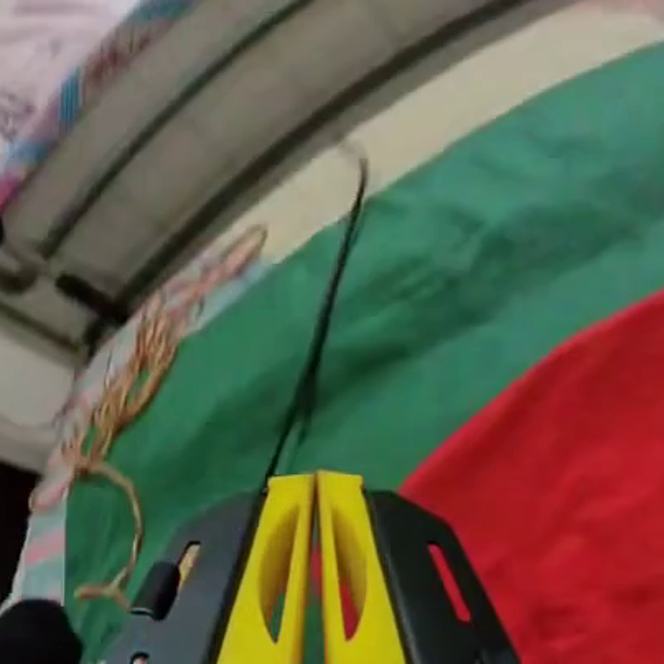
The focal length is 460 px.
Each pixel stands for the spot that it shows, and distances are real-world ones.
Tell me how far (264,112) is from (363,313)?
0.791 m

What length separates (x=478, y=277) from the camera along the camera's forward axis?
13.31 inches

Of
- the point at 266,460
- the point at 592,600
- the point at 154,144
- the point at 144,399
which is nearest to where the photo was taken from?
the point at 592,600

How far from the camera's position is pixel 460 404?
0.947 ft

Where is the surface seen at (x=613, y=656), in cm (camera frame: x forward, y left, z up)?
(14.5, -12.8, -12.9)

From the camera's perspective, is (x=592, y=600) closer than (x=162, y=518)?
Yes

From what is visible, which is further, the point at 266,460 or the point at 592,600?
the point at 266,460

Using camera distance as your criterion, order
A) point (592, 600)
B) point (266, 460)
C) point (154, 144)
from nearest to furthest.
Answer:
point (592, 600) < point (266, 460) < point (154, 144)

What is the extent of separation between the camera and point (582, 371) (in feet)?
0.760

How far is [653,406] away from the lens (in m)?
0.199

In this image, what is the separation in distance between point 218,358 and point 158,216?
758mm

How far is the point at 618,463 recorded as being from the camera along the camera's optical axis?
19.5 centimetres

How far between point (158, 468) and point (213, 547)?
15.41 inches

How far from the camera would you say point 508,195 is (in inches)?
14.06

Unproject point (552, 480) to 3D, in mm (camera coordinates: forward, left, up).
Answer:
(211, -112, -68)

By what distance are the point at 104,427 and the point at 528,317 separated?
49.7cm

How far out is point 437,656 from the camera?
0.063 m

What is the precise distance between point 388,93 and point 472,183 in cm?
73.6

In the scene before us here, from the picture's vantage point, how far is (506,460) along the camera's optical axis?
0.232 meters

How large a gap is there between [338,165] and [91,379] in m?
0.548

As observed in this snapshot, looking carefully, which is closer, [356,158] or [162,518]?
[162,518]

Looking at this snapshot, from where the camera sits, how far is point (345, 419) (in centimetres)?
34.2

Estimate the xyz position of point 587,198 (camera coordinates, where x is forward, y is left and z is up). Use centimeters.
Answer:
(31.7, -18.2, 10.8)
